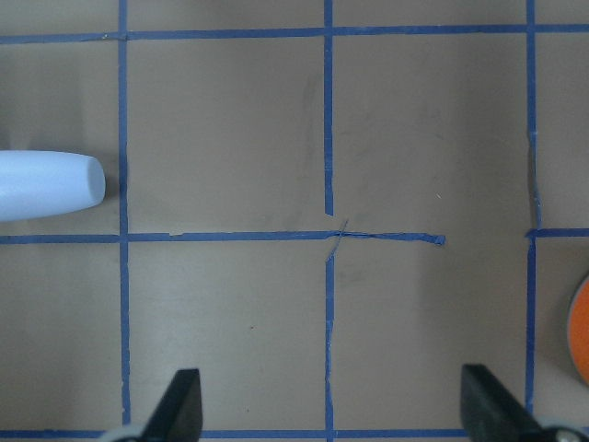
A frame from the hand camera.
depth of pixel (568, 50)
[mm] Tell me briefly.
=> About 496 mm from the camera.
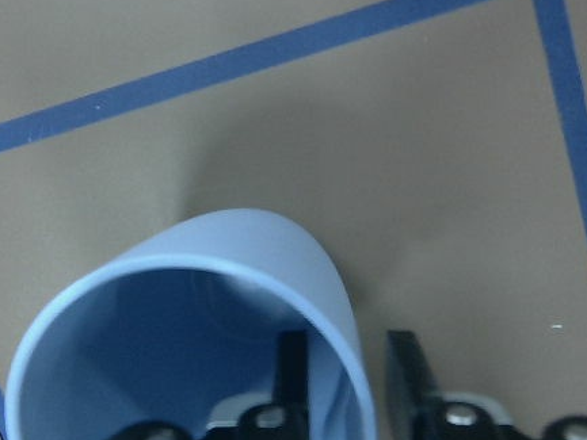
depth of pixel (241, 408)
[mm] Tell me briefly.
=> About 124 mm from the camera.
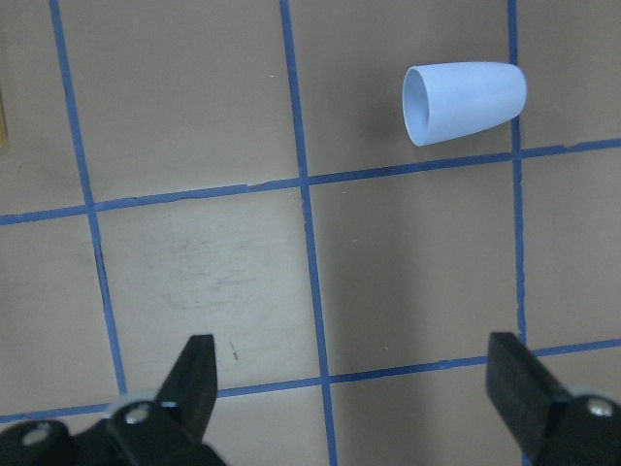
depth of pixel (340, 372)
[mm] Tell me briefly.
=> About 548 mm from the camera.
